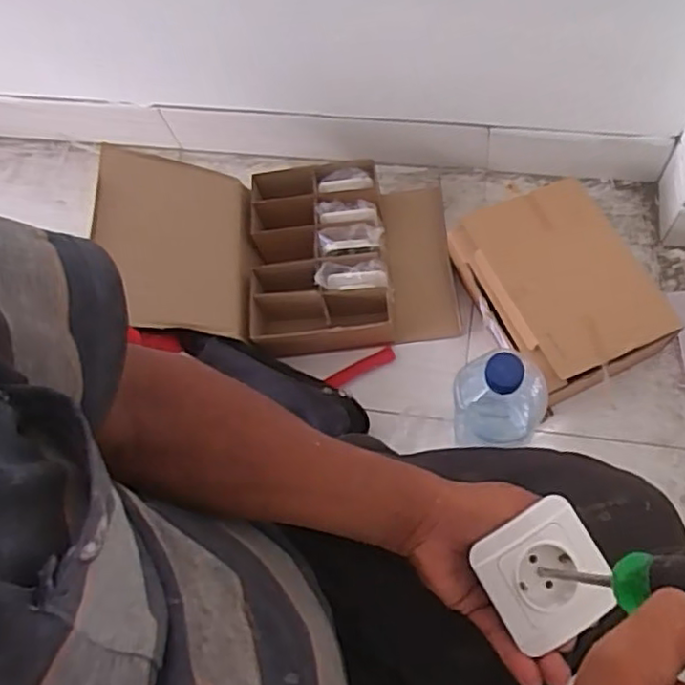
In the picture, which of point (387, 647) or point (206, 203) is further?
point (206, 203)

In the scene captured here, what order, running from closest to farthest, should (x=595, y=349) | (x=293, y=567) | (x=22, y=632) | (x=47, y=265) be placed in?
(x=22, y=632), (x=47, y=265), (x=293, y=567), (x=595, y=349)

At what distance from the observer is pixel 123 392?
385 mm

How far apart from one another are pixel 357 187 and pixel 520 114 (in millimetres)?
251

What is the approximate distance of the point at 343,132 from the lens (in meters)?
0.953

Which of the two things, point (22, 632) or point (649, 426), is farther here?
point (649, 426)

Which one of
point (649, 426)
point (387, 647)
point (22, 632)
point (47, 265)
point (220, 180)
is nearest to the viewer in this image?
point (22, 632)

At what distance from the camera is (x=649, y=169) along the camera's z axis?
885 millimetres

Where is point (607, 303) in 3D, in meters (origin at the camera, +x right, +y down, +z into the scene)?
(0.324, -0.048, 0.748)

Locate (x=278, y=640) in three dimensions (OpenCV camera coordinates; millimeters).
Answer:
(-32, 156, 356)

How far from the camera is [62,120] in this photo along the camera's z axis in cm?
107.1

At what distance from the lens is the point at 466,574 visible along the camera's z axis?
17.61 inches

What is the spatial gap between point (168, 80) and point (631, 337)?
736 mm

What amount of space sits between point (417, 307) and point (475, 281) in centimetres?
19.5

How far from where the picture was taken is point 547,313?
74.4 cm

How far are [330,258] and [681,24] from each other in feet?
1.685

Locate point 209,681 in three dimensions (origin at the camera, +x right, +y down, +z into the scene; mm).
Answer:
(-58, 150, 305)

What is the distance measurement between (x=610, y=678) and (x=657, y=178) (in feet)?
2.844

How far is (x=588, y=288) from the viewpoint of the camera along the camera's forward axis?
2.483 feet

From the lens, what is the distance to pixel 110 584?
260mm

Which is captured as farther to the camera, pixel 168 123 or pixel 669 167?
pixel 168 123

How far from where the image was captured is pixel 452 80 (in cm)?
81.0

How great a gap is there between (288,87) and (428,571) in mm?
697
